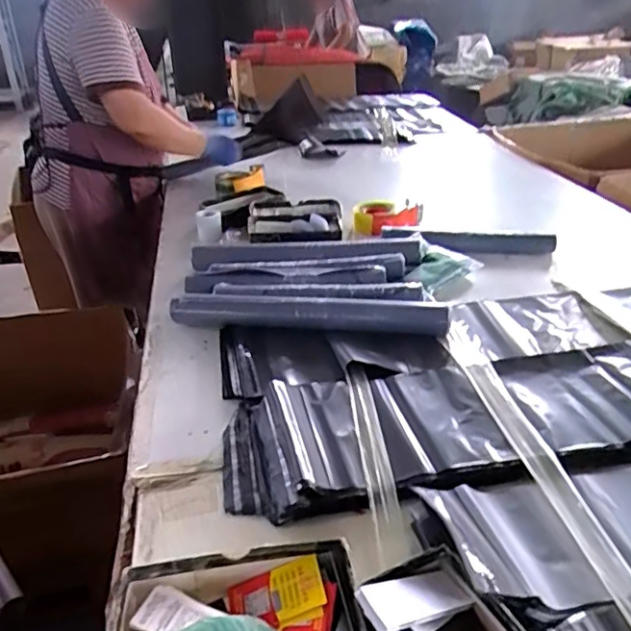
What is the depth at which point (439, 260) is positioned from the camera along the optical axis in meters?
1.14

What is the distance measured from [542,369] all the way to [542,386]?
3.5 centimetres

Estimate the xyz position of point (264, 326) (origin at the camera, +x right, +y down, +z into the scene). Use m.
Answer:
(-0.087, 0.019, 0.995)

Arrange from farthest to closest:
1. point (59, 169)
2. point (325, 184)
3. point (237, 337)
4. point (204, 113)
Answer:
point (204, 113) → point (325, 184) → point (59, 169) → point (237, 337)

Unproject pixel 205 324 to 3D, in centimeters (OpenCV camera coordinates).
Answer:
(-18.9, 1.6, 101.0)

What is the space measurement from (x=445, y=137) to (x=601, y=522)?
5.134 ft

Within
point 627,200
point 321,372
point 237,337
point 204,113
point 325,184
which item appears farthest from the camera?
point 204,113

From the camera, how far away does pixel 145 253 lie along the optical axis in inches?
73.76

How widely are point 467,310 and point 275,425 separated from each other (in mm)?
428

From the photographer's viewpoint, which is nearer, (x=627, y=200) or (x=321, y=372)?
(x=321, y=372)

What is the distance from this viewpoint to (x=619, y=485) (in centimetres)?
68.8

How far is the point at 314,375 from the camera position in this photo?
86.8 centimetres

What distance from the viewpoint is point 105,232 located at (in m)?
1.71

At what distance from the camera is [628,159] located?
6.491ft

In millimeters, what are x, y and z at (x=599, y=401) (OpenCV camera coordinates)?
(388, 117, 801)

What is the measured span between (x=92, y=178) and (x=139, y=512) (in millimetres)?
973

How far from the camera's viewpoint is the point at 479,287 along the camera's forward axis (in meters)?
1.13

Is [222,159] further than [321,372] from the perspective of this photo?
Yes

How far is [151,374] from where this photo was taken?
90.3cm

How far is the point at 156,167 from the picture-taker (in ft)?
4.94

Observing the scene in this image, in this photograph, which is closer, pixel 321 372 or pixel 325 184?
pixel 321 372

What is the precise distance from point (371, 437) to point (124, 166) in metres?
1.03

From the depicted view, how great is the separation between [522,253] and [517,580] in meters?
0.77
